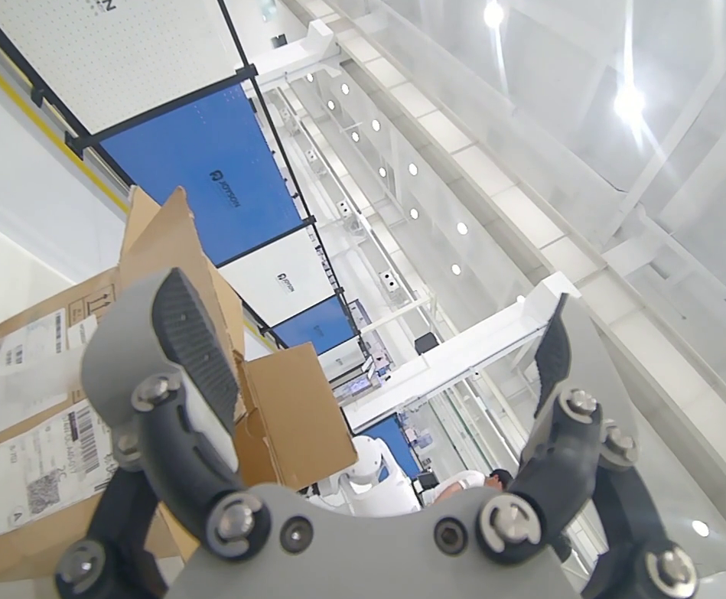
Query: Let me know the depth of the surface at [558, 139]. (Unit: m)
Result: Roughly 4.579 m from the viewpoint.
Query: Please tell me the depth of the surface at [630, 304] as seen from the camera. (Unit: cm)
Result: Looks like 451.4 cm.
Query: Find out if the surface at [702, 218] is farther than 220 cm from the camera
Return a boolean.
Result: True
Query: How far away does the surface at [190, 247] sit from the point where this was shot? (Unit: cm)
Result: About 30.1 cm.
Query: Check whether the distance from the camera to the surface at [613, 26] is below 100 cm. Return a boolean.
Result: False
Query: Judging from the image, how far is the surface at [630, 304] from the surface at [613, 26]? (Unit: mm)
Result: approx 3214 mm
